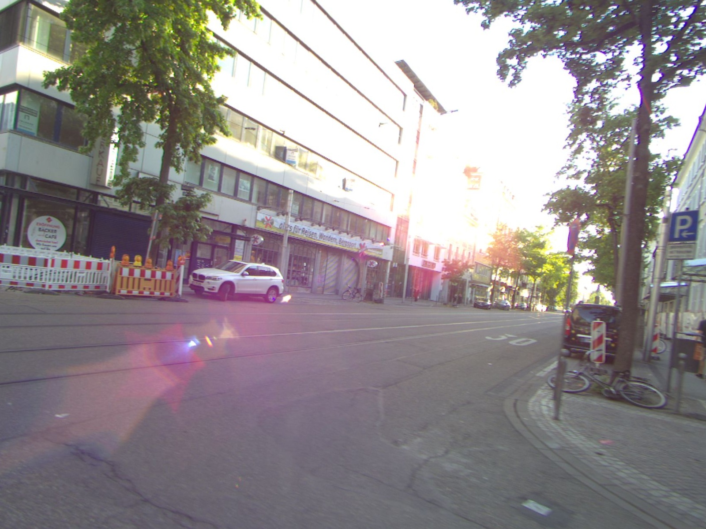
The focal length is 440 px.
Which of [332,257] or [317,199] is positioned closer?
[317,199]

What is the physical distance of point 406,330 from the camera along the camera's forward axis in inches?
614

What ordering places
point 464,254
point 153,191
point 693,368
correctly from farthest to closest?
point 464,254 → point 153,191 → point 693,368

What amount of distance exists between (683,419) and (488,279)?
235 feet

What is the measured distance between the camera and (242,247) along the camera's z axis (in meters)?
26.2

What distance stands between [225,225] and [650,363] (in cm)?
2114

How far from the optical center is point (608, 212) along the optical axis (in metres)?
26.3

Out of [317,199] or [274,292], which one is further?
[317,199]

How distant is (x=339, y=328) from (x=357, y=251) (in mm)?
23814

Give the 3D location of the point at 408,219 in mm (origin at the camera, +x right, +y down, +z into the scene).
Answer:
(5810, -4600, 46564)

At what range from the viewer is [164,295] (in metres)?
15.0

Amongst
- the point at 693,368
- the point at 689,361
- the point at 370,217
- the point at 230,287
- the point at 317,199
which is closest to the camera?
the point at 689,361

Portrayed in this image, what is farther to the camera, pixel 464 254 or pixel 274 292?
pixel 464 254

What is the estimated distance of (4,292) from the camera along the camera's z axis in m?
11.7

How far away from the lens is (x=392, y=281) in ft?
154

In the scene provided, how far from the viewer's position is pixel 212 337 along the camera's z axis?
8.73 m

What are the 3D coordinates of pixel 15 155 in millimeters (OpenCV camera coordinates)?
(-12303, -3825, 15255)

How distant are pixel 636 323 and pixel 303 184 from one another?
942 inches

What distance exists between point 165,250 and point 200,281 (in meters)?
1.89

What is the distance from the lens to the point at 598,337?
38.4ft

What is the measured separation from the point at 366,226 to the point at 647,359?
26116 mm

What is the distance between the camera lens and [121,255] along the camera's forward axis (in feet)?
64.2

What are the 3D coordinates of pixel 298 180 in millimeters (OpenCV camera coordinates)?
(-3727, -5409, 29322)
